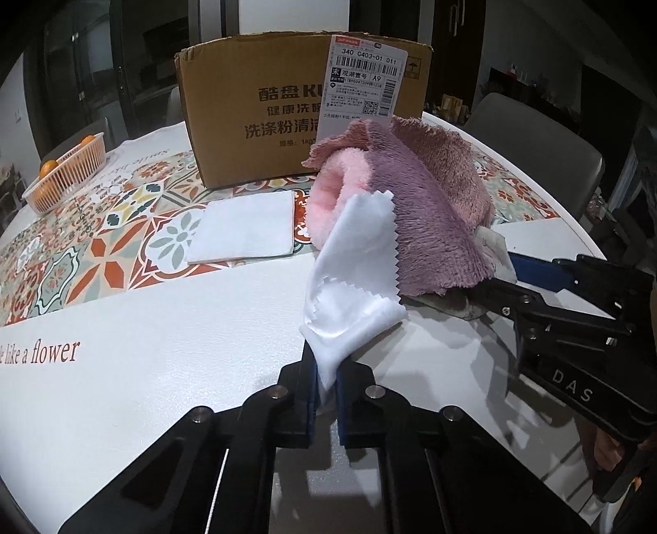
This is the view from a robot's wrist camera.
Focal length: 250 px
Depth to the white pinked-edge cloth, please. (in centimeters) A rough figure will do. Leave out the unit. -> 12
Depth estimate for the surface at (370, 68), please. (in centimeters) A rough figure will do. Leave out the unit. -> 16
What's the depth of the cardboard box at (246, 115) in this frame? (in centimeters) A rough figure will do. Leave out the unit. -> 18
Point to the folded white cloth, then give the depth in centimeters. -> (246, 229), 18 cm
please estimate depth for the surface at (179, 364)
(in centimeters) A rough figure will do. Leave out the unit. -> 12
